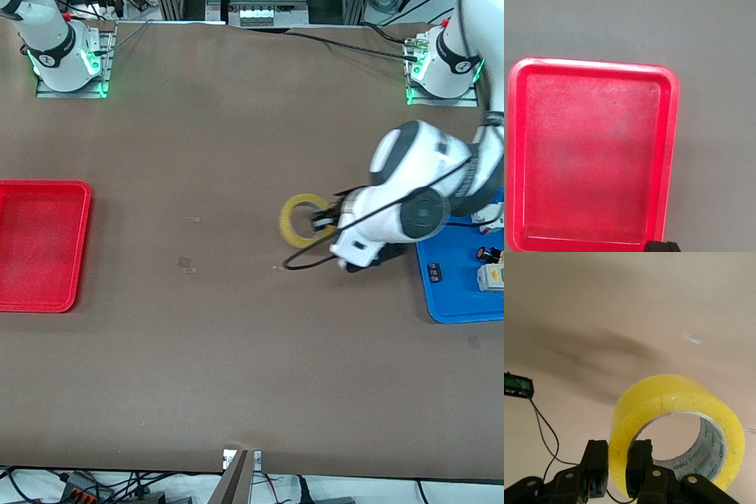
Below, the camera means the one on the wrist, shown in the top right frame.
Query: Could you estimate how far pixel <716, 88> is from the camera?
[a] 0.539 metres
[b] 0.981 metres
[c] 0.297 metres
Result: a
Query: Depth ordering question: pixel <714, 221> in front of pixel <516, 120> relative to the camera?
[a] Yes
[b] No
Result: b
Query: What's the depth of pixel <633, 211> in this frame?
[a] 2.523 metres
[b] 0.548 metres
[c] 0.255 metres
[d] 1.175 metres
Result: b
